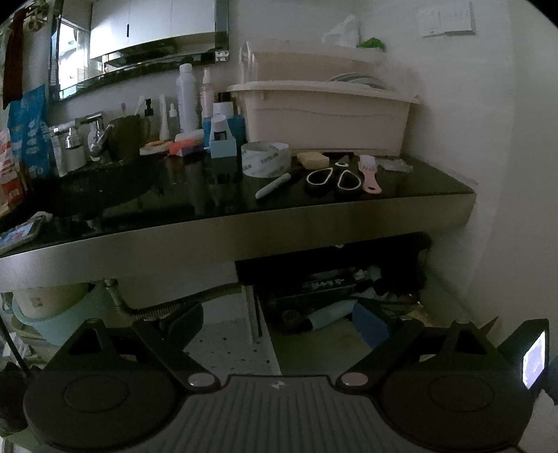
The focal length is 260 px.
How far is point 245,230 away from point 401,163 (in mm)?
336

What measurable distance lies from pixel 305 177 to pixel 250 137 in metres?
0.162

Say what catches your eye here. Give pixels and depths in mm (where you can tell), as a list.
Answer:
- drawer [348,334]
- teal basin [59,320]
- white pen [272,185]: 345 mm
- black countertop [209,209]: 309 mm
- pink brush [369,170]: 414 mm
- tape roll [265,158]: 379 mm

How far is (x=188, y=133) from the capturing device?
592 millimetres

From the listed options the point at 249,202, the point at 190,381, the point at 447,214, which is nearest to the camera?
the point at 190,381

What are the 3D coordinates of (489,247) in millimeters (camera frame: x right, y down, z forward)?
(410, 8, 386)

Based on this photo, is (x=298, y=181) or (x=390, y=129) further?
(x=390, y=129)

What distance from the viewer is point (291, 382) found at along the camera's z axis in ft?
0.198

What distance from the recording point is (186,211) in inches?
12.09

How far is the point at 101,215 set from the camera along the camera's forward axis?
308mm

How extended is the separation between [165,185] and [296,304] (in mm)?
324

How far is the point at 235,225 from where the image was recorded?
307 mm

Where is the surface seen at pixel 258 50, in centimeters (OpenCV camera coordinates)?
(-4.8, -42.5, 45.2)

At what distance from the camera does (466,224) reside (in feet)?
1.442

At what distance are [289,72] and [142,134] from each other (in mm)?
416

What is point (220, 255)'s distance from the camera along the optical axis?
322 mm

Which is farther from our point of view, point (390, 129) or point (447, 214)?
point (390, 129)

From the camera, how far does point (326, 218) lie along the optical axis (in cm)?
33.5
